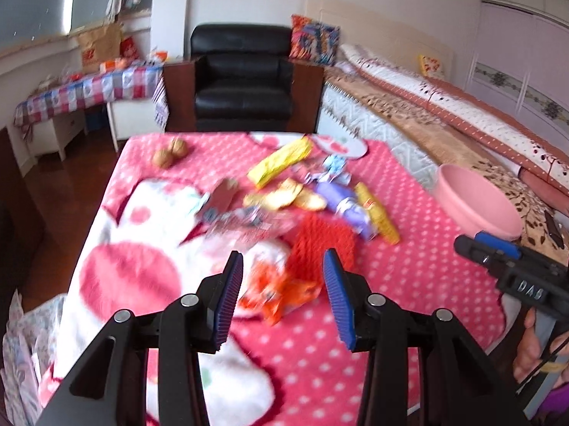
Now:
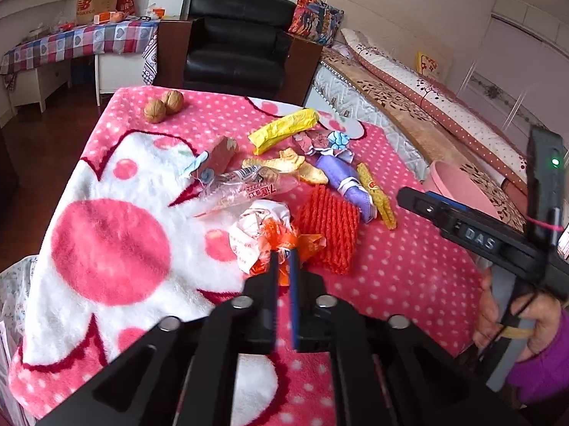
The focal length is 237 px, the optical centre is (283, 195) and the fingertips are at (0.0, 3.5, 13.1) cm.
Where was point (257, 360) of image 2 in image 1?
[254, 374]
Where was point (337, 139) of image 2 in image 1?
[333, 163]
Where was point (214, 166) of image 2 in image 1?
[217, 205]
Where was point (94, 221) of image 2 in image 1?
[115, 261]
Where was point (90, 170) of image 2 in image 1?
[110, 217]
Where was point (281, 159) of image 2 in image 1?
[280, 191]
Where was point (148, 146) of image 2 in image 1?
[159, 192]
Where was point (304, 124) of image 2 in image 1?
[298, 154]
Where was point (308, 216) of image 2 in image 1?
[303, 244]
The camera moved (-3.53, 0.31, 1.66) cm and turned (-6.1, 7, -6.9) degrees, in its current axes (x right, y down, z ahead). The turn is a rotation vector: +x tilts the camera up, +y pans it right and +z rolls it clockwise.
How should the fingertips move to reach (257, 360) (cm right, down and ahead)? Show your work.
Match in image 1: (254, 374)
Lens distortion: too large to triangulate
Depth: about 12.4 cm
Right of the camera: about -1.6 cm
Down from the camera: about 10.7 cm
Offset = (right, down, depth) - fingertips = (-1.6, 10.7, 12.4) - (0.0, 3.5, 13.1) = (-1.6, 7.2, -0.7) cm
Between the fingers? no
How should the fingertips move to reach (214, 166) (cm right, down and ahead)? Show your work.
Match in image 1: (217, 205)
Lens distortion: small
Corrected for the turn = (217, 205) rotated by (6.1, -7, 6.9) degrees = (185, 169)
Shift in x = 185 - 214 = -29 px
Pixels from centre = 185 - 283 = -98 px
Depth = (focal length * move right - pixels from centre * move ahead) / shift = (237 * (-3.53) - (-98) * 1.66) / (-29) = (-836.61 - (-162.68)) / (-29) = -673.93 / (-29) = 23.2 cm
Right of the camera: about -6.9 cm
Down from the camera: about -3.0 cm
Offset = (right, down, depth) - fingertips = (-6.9, -3.0, 23.2) - (0.0, 3.5, 13.1) = (-6.9, -6.5, 10.1) cm
Between the fingers? no
